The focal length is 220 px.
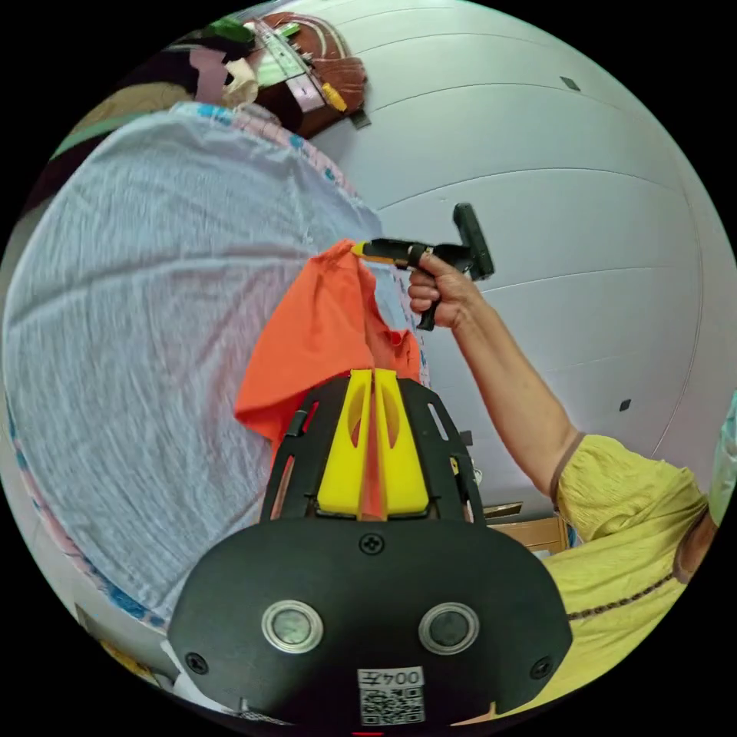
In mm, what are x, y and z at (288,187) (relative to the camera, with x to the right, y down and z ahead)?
(-204, -460, 389)

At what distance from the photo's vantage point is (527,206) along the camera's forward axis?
0.822m

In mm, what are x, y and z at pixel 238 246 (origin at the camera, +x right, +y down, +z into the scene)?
(-219, -212, 281)

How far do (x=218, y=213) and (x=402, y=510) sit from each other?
17.29 inches

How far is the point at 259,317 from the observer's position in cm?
31.8

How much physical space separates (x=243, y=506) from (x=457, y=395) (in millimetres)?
1735

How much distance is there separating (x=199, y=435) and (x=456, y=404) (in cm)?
184.4

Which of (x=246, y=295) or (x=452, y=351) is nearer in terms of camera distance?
(x=246, y=295)

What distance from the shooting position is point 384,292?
0.872 metres

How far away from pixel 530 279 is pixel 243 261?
148.8cm

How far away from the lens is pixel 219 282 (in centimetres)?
25.2

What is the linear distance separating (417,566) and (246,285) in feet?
1.258

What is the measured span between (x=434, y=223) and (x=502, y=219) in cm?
41.4

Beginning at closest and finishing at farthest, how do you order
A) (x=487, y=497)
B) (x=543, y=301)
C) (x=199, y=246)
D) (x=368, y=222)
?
(x=199, y=246), (x=368, y=222), (x=543, y=301), (x=487, y=497)

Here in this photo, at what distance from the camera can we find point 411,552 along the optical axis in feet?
0.145

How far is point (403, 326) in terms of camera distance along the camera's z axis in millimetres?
1038

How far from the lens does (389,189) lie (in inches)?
39.98

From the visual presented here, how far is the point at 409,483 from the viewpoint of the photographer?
0.223 feet

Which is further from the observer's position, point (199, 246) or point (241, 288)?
point (241, 288)

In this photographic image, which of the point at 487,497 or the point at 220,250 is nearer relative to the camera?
the point at 220,250

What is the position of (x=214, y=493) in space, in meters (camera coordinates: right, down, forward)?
(-0.195, 0.146, 0.203)

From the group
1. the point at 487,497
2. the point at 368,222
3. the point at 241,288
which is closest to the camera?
the point at 241,288

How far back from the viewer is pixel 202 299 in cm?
22.8
